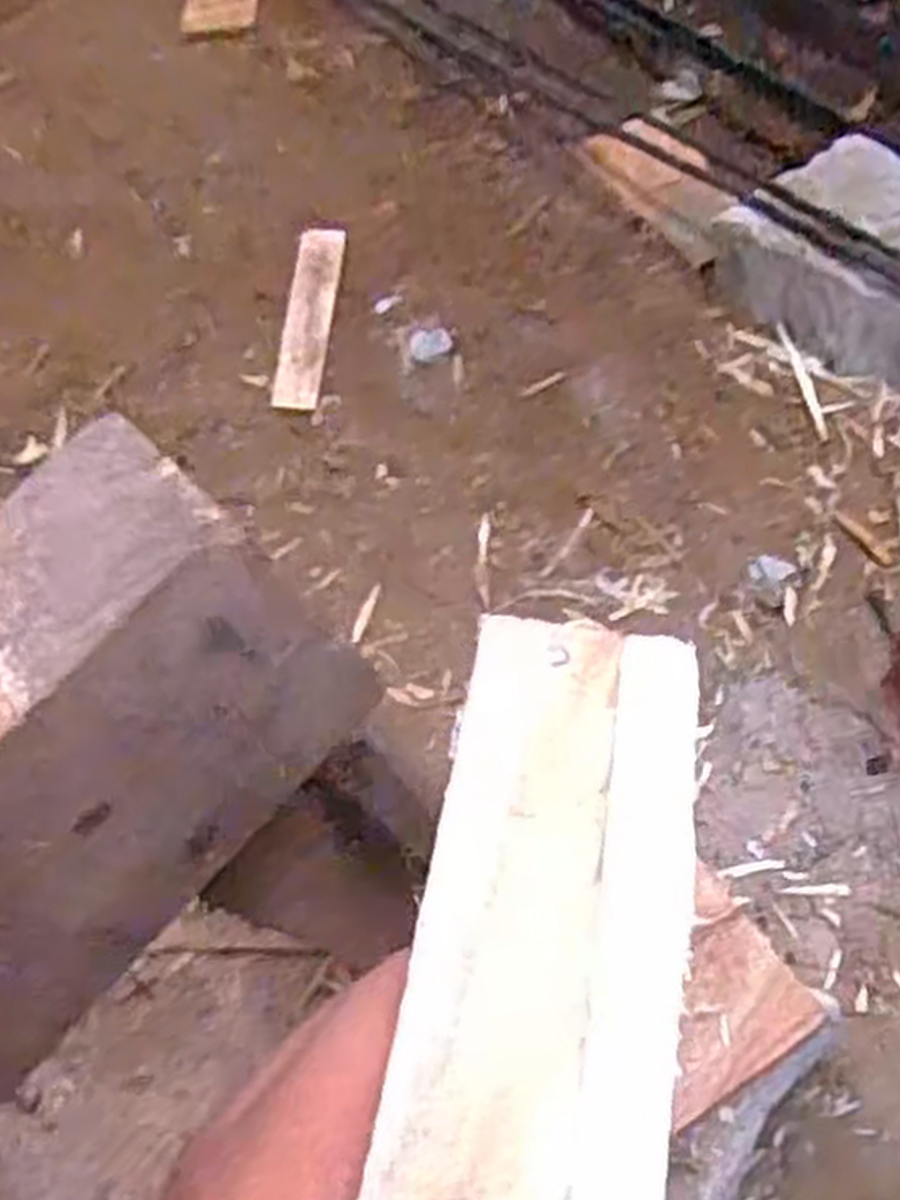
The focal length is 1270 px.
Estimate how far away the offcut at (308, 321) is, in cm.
91.2
